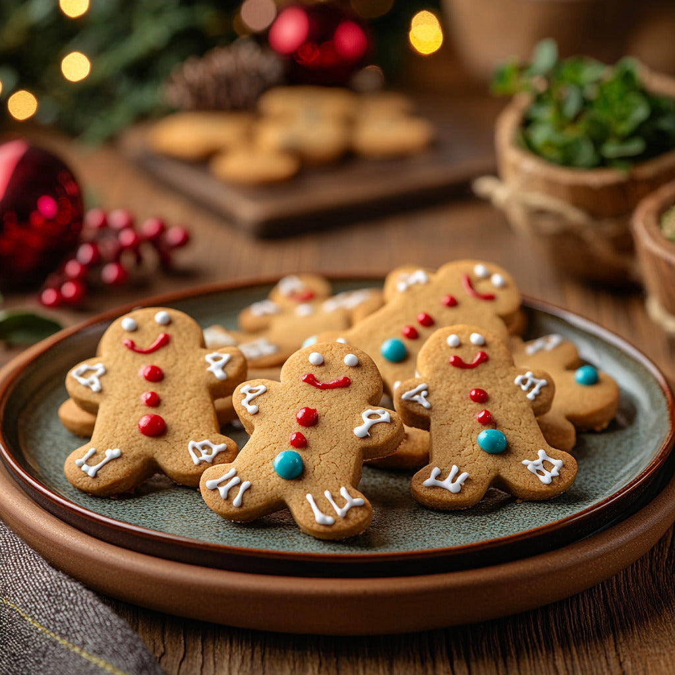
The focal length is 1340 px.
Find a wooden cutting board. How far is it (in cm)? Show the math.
Location: (344, 176)
Edges: (155, 176), (493, 155)
Apparent size = sqrt((493 - 155)^2 + (176 - 155)^2) = 339 px
True size ≈ 22.8 cm
Distance from the camera = focal length * true size / apparent size = 1340 * 22.8 / 339 = 90.1 cm
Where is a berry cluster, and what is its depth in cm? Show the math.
Location: (109, 254)
Edges: (39, 296), (179, 226)
Apparent size = sqrt((179 - 39)^2 + (296 - 226)^2) = 157 px
True size ≈ 9.4 cm
Distance from the camera = focal length * true size / apparent size = 1340 * 9.4 / 157 = 80.2 cm
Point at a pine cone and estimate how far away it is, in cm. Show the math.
Location: (223, 78)
Edges: (164, 94), (281, 62)
Apparent size = sqrt((281 - 164)^2 + (94 - 62)^2) = 121 px
True size ≈ 9.0 cm
Distance from the camera = focal length * true size / apparent size = 1340 * 9.0 / 121 = 99.7 cm
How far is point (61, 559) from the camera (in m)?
0.542
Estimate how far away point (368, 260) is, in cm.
84.2
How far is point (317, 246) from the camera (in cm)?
85.7
